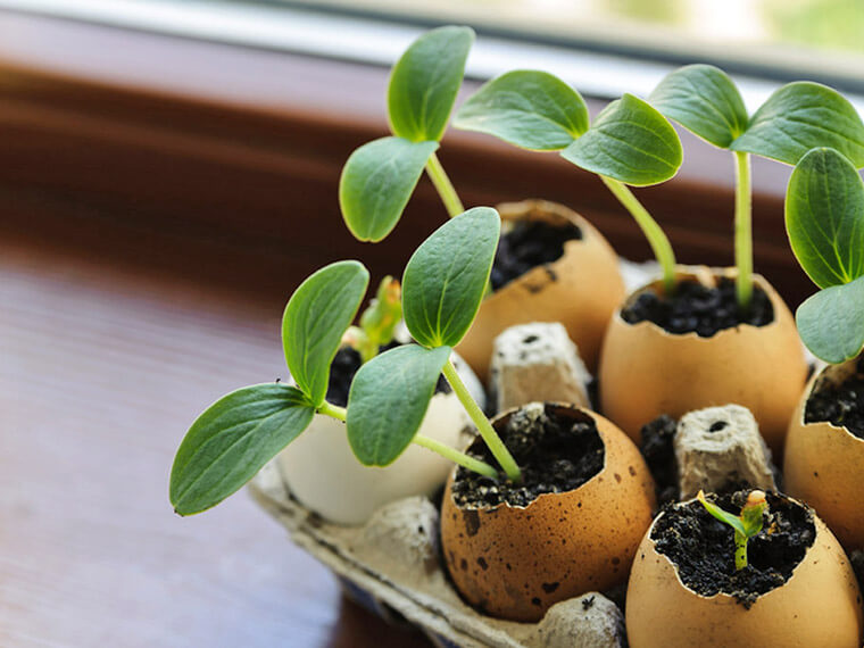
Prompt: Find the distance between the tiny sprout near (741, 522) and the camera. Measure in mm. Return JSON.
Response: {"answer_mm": 331}

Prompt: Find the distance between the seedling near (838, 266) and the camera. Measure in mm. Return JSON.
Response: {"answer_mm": 341}

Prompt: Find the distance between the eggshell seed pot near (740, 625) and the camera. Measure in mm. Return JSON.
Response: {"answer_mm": 332}

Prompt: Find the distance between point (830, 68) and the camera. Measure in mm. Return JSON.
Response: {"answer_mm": 514}

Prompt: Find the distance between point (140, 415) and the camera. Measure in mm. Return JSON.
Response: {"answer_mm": 503}

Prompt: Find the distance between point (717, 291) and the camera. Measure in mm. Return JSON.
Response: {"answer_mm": 423}

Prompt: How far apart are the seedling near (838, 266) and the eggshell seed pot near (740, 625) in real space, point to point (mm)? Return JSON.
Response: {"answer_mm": 71}

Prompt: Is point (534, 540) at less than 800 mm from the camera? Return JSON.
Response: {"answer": true}

